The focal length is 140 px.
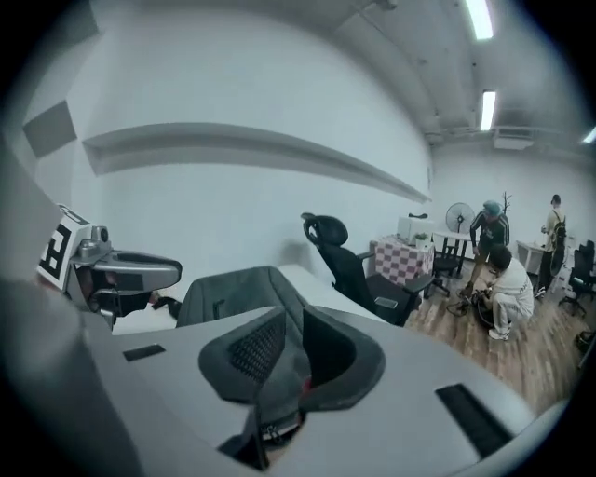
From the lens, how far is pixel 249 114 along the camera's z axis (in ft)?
1.821

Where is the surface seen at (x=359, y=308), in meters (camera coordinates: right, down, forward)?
(0.204, 0.235, 0.403)

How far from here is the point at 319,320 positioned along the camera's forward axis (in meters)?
0.082

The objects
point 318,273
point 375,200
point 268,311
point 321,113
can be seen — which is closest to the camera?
point 268,311

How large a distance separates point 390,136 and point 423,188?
1.691 m

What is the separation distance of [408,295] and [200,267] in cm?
139.3

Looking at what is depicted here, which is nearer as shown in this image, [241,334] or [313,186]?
[241,334]

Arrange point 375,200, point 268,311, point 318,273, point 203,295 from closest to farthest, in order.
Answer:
point 268,311
point 203,295
point 318,273
point 375,200

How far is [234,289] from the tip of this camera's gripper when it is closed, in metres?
0.398

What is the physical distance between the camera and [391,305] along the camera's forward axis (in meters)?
0.800

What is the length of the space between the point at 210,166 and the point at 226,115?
270mm

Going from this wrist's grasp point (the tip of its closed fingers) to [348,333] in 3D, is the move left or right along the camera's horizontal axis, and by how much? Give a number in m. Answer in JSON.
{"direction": "right", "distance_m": 0.034}

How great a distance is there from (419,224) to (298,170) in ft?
4.263

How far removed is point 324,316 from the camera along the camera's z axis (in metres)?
0.084

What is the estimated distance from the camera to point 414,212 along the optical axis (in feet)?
7.815

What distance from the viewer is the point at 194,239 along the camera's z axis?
657 mm

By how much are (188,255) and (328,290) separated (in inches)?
28.68

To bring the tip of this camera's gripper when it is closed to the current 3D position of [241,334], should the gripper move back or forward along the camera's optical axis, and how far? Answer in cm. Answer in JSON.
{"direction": "back", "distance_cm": 4.6}

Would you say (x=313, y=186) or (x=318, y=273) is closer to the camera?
(x=313, y=186)

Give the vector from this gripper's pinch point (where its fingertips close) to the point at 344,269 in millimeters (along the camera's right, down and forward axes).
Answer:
(222, 100, 505)

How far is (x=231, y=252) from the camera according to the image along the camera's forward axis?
2.541 ft

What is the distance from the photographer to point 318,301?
0.450 metres

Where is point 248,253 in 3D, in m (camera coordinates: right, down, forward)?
(-0.296, 0.108, 0.827)

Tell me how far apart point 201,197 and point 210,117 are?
39.5 cm

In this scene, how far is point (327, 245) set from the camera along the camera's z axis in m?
0.658

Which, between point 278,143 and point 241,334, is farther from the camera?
point 278,143

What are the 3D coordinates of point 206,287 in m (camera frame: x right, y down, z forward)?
(-0.296, 0.168, 0.399)
